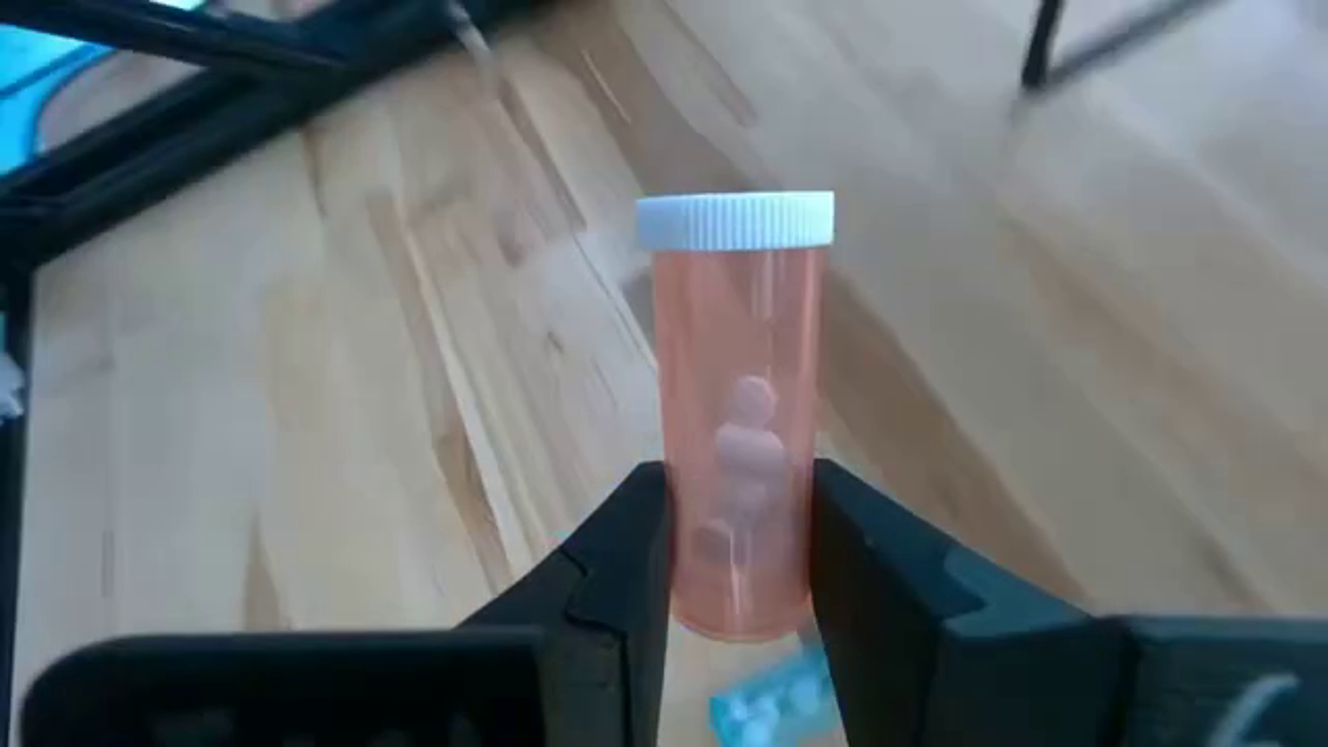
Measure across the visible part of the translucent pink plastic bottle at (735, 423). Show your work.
Actual span ≈ 6.1 cm
Edges: (735, 196), (735, 640)
Apparent span = 640 − 196 = 444 px
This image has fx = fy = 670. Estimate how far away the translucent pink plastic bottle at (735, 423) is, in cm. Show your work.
Depth = focal length × actual span ÷ apparent span = 670 × 6.1 ÷ 444 = 9.2 cm
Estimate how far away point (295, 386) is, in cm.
32.4
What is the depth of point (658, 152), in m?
0.33
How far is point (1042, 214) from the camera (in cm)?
27.4
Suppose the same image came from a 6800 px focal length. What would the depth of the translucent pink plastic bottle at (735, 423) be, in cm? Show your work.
Depth = focal length × actual span ÷ apparent span = 6800 × 6.1 ÷ 444 = 93.4 cm
